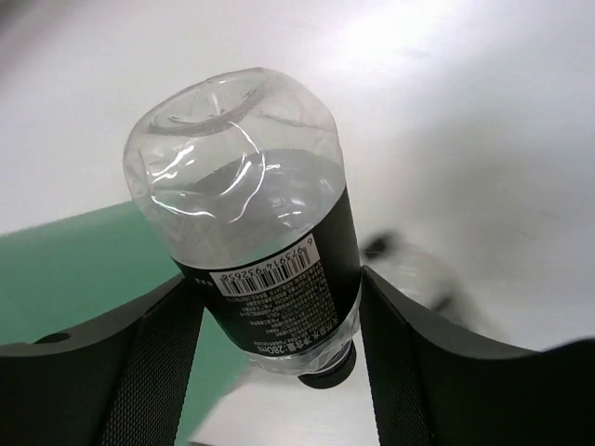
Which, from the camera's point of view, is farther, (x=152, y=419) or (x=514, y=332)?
(x=514, y=332)

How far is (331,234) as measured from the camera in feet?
0.350

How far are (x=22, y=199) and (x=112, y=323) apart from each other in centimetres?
74.9

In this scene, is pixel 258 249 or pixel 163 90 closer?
pixel 258 249

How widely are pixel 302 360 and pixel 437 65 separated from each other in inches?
10.46

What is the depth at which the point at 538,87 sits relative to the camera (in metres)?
0.266

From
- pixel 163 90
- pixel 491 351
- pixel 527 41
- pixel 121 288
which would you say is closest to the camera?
pixel 491 351

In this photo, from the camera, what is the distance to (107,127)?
49.8cm

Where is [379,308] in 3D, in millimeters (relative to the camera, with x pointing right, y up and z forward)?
(24, -24, 108)

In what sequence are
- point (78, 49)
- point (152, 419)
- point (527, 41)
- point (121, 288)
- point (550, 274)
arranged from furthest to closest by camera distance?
point (78, 49), point (550, 274), point (527, 41), point (121, 288), point (152, 419)

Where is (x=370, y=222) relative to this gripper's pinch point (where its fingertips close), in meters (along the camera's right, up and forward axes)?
(0.078, 0.023, 0.212)

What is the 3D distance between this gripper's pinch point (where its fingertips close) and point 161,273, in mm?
134

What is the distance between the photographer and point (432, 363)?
0.067 metres

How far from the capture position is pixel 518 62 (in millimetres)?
267

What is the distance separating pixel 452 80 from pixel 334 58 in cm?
10.5

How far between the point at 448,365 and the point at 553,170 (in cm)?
28.5

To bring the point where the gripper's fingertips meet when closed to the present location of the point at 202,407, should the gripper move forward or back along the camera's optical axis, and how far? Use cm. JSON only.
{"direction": "forward", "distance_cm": 11.8}

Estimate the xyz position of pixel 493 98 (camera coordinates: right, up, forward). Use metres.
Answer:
(0.152, 0.102, 0.281)

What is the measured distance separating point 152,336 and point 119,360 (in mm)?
17

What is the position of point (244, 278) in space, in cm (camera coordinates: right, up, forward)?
(-1.5, -1.4, 10.1)

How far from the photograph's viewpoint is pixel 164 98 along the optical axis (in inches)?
17.08

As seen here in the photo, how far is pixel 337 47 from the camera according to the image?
12.74 inches

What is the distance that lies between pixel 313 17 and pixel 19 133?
0.557 metres

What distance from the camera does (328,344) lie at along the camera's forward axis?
0.129 m

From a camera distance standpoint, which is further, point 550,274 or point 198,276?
point 550,274

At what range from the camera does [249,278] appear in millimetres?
101

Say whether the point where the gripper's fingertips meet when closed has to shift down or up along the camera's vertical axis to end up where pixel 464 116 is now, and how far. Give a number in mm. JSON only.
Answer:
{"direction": "up", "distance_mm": 108}
